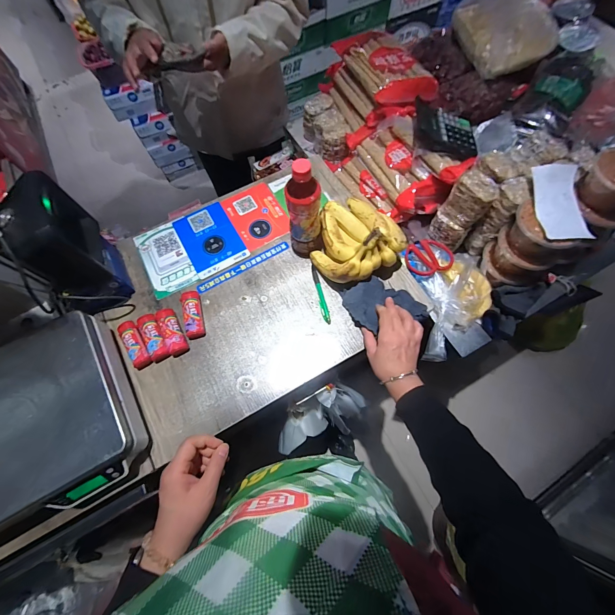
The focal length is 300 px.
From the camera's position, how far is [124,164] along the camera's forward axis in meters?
1.957

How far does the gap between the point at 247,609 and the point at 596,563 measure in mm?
1335

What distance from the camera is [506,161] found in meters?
0.589

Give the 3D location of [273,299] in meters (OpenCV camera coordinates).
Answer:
(-0.072, -0.017, 0.624)

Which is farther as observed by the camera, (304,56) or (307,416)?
(304,56)

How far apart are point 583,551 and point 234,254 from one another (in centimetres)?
142.6

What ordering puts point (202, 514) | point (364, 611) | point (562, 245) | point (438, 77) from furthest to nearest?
point (438, 77), point (562, 245), point (202, 514), point (364, 611)

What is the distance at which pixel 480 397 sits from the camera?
153.9cm

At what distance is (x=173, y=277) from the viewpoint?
0.651m

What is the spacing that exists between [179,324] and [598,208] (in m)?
0.833

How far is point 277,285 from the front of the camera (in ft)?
2.085

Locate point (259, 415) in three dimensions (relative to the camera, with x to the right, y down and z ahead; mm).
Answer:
(-168, 381, 1051)

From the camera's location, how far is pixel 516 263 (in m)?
0.592

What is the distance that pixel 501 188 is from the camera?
1.897 feet

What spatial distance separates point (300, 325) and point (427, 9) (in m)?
2.194

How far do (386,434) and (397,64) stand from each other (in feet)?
4.208

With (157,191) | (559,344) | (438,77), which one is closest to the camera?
(438,77)

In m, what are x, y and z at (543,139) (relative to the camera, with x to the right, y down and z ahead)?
(0.471, -0.336, 0.594)

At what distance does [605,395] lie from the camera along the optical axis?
1.366 meters

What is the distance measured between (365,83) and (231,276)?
0.568 metres

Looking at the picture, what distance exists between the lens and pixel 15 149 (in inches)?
62.24

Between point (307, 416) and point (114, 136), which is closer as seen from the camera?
point (307, 416)

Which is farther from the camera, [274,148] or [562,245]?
[274,148]
